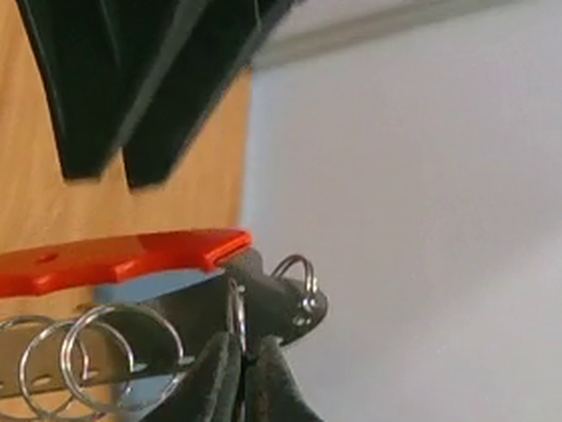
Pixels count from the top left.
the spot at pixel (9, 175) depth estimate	61.9 cm
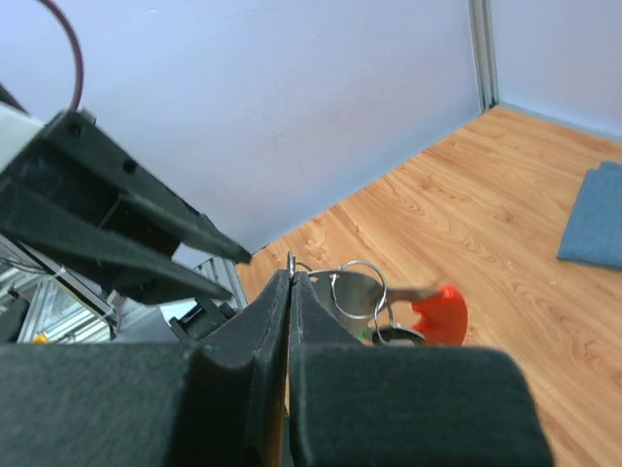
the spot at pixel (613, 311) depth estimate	46.2 cm
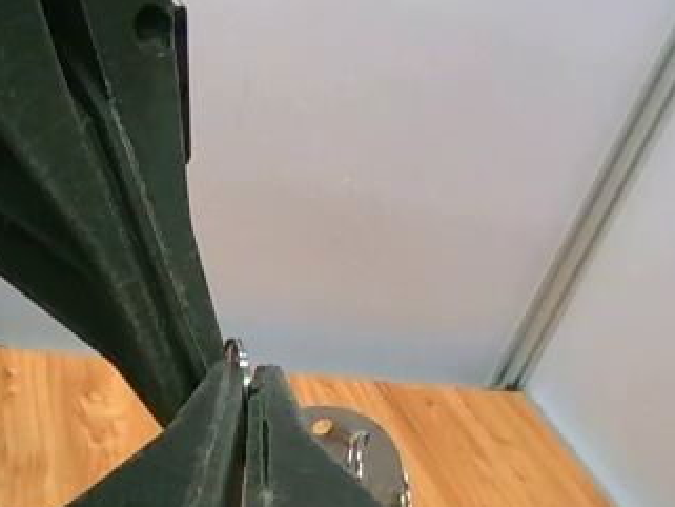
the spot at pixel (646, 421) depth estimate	89.8 cm
